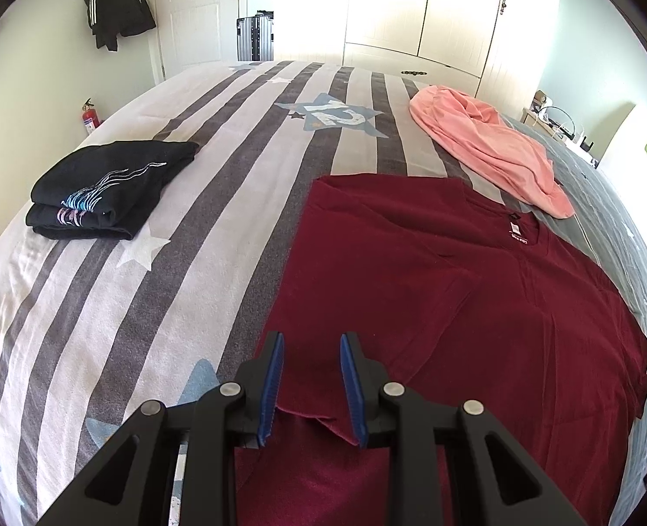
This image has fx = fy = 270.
* **camera proximity point 469,132 vs point 335,289:** point 335,289
* **3D distance between point 114,330 and point 463,155:** 52.7cm
* **range to point 463,155:** 38.2cm
